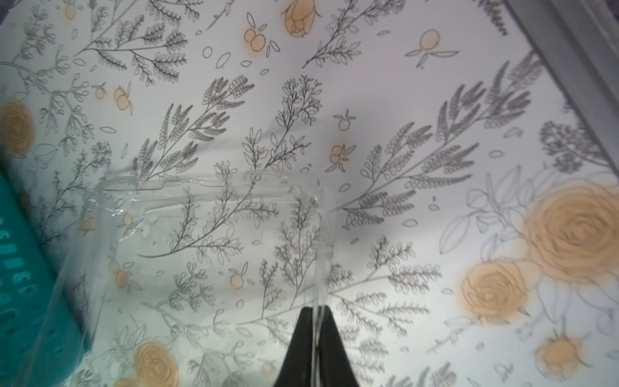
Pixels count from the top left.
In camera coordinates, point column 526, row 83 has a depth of 10 cm.
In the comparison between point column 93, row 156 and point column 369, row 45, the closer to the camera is point column 369, row 45.
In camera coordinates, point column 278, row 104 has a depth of 12 cm.
